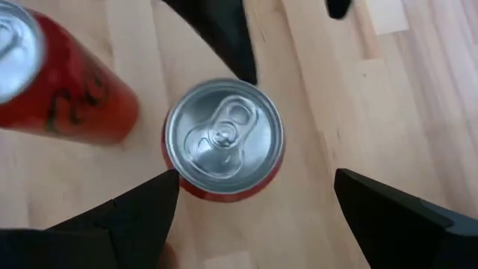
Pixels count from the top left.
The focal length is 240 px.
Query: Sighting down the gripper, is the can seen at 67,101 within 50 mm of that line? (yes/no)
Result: no
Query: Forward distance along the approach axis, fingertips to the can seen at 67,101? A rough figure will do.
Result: approximately 29 mm
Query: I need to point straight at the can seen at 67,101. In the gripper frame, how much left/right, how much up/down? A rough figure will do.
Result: 100 mm left, then 28 mm up
